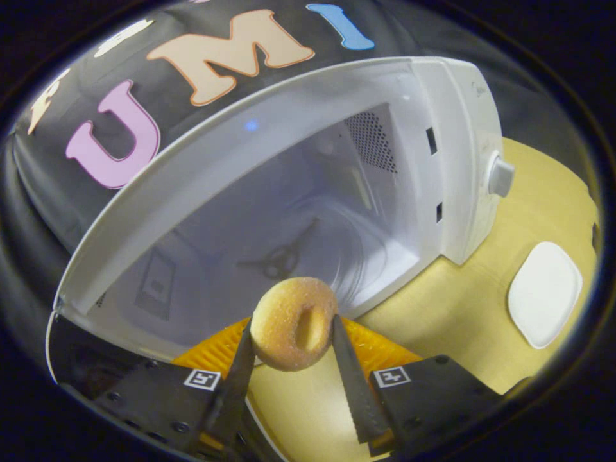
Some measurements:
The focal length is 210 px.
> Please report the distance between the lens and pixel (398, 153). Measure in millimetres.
The depth is 126 mm.
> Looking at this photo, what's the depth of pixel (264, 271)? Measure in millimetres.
Around 273 mm.
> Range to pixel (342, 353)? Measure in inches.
It's 3.7 in away.
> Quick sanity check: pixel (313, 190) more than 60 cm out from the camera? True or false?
False.
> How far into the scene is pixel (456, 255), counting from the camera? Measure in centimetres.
Looks like 19.2 cm.
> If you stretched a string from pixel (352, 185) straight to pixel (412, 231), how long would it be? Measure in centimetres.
Looks like 10.0 cm.
